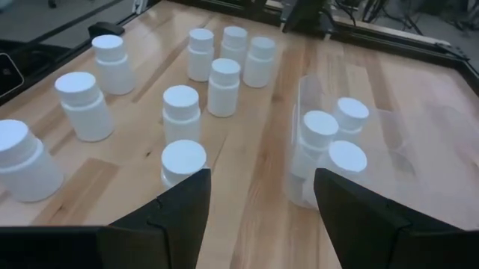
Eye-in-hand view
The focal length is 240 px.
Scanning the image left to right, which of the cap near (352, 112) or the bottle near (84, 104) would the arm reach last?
the cap
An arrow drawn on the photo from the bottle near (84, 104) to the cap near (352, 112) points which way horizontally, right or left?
right
